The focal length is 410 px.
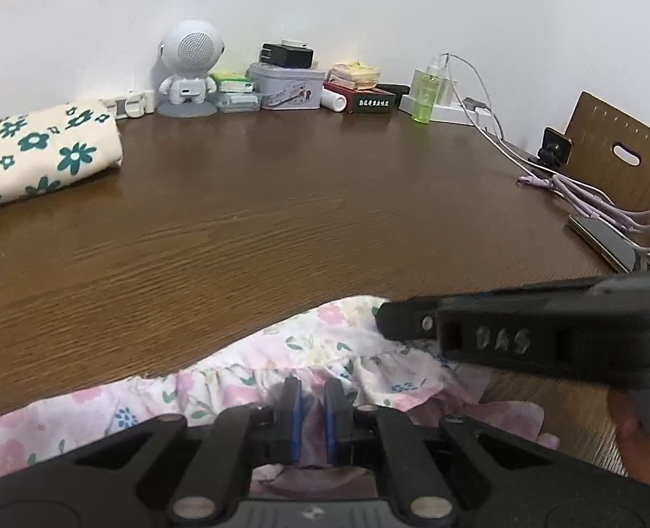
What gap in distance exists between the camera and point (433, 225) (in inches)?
13.27

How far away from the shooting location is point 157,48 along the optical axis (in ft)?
1.553

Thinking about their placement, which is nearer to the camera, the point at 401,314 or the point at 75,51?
the point at 401,314

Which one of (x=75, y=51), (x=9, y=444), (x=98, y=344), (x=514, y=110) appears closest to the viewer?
(x=9, y=444)

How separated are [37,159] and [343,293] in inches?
10.50

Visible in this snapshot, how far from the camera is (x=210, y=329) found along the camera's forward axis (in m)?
0.196

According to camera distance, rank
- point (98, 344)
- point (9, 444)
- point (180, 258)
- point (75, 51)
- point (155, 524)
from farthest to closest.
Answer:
point (75, 51) > point (180, 258) > point (98, 344) > point (9, 444) > point (155, 524)

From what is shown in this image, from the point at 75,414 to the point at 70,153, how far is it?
0.242 metres

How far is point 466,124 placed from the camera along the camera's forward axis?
75.0 cm

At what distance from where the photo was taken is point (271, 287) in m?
0.232

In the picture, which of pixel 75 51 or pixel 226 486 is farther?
pixel 75 51

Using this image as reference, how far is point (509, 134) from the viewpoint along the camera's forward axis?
1.159 m

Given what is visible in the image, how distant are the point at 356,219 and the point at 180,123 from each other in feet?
0.939

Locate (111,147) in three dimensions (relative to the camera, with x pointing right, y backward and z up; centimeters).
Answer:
(-18.0, -30.0, 10.3)

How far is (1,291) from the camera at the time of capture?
0.184m

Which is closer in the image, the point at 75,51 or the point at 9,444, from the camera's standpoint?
the point at 9,444

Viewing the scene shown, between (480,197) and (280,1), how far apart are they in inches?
17.18

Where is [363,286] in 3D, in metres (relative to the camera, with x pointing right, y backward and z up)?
(0.024, -0.249, -0.014)

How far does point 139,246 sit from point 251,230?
0.079m

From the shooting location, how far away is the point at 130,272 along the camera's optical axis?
22.0 centimetres

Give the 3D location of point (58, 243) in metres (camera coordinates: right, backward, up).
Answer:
(-0.180, -0.230, 0.017)

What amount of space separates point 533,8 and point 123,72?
3.627 feet

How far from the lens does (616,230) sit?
0.439m
